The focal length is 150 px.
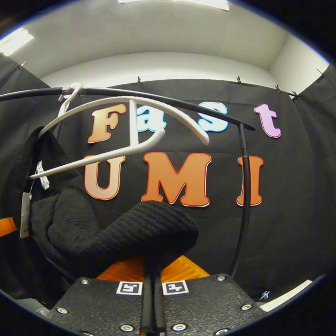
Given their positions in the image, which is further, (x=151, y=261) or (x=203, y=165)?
(x=203, y=165)

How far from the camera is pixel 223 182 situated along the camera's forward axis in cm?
75.5

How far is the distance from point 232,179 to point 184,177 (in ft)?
0.864

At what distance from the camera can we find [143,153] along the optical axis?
87.6 cm

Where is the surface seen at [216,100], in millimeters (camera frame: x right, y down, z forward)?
(331, -498, 851)

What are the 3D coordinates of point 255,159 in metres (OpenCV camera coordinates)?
(0.504, -0.058, 0.755)

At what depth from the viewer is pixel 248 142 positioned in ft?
2.547

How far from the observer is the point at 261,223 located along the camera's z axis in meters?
0.702

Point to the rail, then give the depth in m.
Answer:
[175,102], 0.291 m

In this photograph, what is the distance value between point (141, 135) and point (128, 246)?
866 mm

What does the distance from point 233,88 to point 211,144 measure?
549 millimetres

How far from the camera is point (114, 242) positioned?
0.088 metres

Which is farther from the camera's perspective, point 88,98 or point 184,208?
point 88,98

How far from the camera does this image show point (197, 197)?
0.758 metres

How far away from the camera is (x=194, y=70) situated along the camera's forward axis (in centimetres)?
106.2

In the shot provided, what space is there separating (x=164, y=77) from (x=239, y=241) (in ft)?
4.244

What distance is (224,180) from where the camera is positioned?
0.755 meters

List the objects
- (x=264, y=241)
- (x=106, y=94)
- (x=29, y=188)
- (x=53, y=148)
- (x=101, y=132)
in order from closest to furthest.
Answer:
1. (x=29, y=188)
2. (x=53, y=148)
3. (x=106, y=94)
4. (x=264, y=241)
5. (x=101, y=132)
